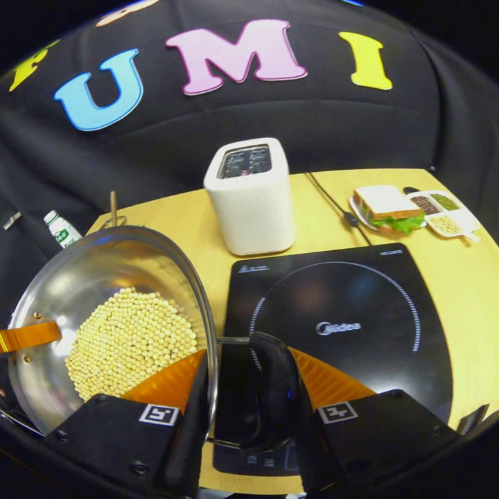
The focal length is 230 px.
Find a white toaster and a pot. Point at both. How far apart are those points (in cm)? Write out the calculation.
White toaster: pixel (251, 197), depth ≈ 31.4 cm
Pot: pixel (77, 291), depth ≈ 21.3 cm
Gap across the image ≈ 25.5 cm
Depth gap = 31.4 - 21.3 = 10.1 cm
Total distance = sqrt(gap across the image^2 + depth gap^2) = sqrt(25.5^2 + 10.1^2) = 27.4 cm
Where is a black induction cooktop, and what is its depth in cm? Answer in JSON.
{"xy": [355, 305], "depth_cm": 24.6}
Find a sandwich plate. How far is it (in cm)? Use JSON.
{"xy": [386, 208], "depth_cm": 35.7}
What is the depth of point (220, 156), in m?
0.403
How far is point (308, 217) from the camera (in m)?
0.465
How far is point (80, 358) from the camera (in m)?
0.179
